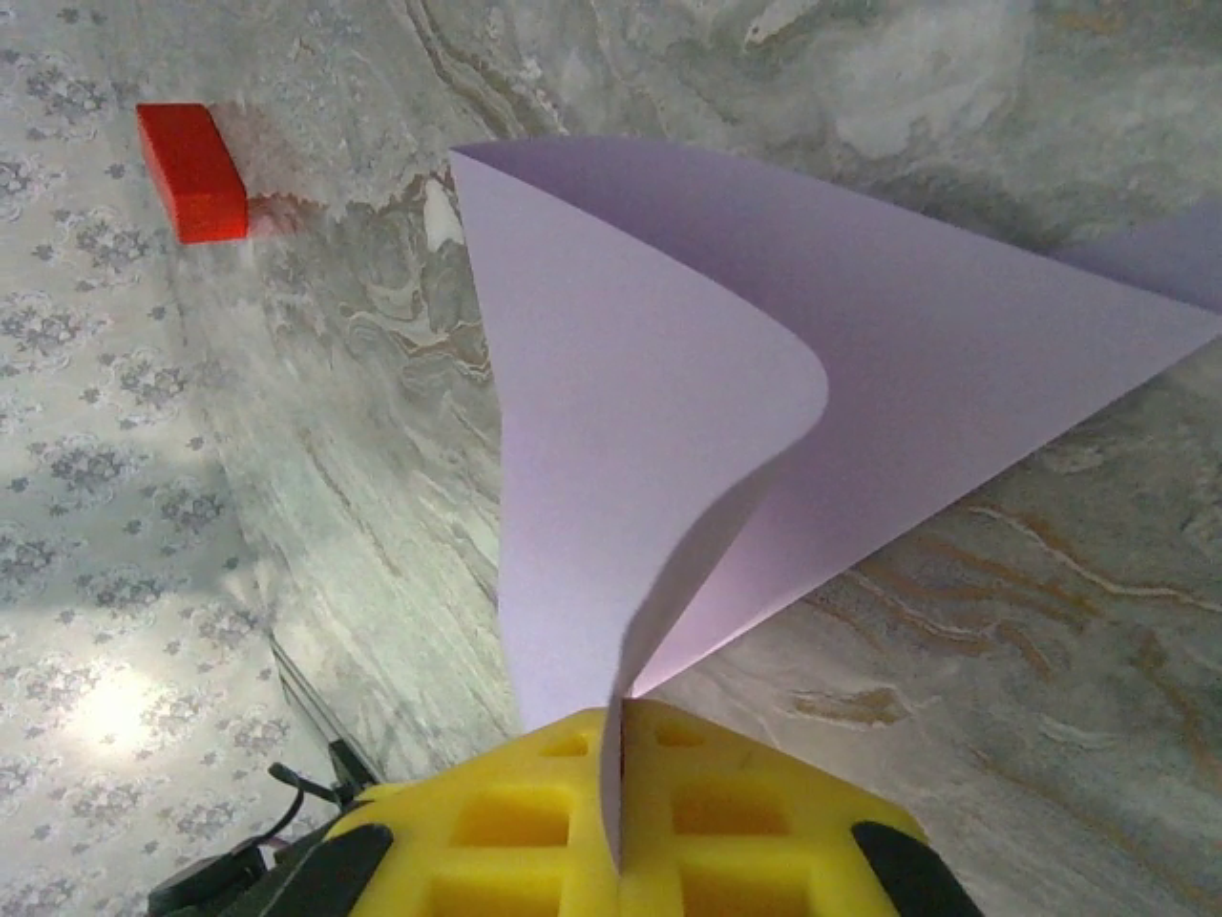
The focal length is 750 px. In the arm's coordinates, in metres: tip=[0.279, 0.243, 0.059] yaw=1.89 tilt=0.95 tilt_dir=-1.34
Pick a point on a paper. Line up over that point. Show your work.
Paper: pixel (753, 297)
Where the gripper would land: (849, 619)
Error right in the picture ≈ -0.017 m
Error up in the picture ≈ 0.049 m
Picture right, in the arm's axes = (cos(yaw), sin(yaw)) = (cos(1.89), sin(1.89)) = (-0.314, 0.949)
Picture up, in the arm's axes = (-sin(yaw), cos(yaw)) = (-0.949, -0.314)
Move = error right × picture right + error up × picture up = -0.017 × (-0.314, 0.949) + 0.049 × (-0.949, -0.314) = (-0.041, -0.032) m
New position = tip + move = (0.279, 0.243) + (-0.041, -0.032) = (0.238, 0.211) m
Length of the move = √((-0.041)² + (-0.032)²) = 0.052 m
Lined up before the move (within 0.02 m)? 0.052 ≥ 0.02, so no
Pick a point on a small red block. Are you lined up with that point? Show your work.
Small red block: pixel (197, 180)
Where the gripper would land: (849, 619)
Error right in the picture ≈ -0.335 m
Error up in the picture ≈ 0.067 m
Picture right, in the arm's axes = (cos(yaw), sin(yaw)) = (cos(1.89), sin(1.89)) = (-0.314, 0.949)
Picture up, in the arm's axes = (-sin(yaw), cos(yaw)) = (-0.949, -0.314)
Move = error right × picture right + error up × picture up = -0.335 × (-0.314, 0.949) + 0.067 × (-0.949, -0.314) = (0.042, -0.339) m
New position = tip + move = (0.279, 0.243) + (0.042, -0.339) = (0.321, -0.096) m
Length of the move = √(0.042² + (-0.339)²) = 0.342 m
Lined up (within 0.02 m)? 0.342 ≥ 0.02, so no
